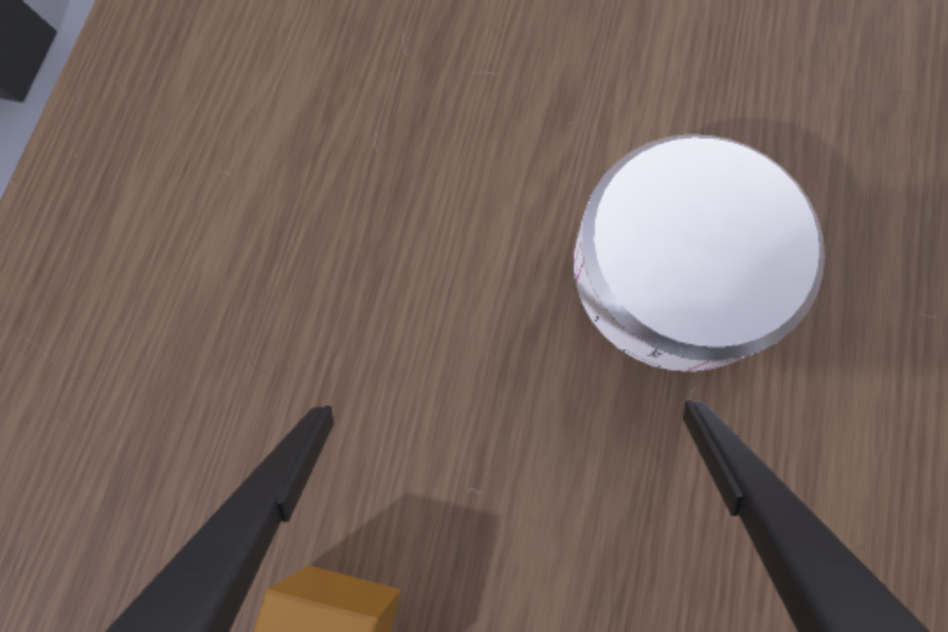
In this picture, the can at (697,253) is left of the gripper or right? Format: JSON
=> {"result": "right"}
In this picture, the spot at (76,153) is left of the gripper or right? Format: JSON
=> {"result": "left"}
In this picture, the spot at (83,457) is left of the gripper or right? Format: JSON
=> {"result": "left"}
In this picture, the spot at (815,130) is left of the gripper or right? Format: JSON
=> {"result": "right"}
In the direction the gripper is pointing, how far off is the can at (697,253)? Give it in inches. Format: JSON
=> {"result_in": 2.4}
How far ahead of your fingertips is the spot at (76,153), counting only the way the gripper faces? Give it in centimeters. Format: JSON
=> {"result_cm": 13.3}
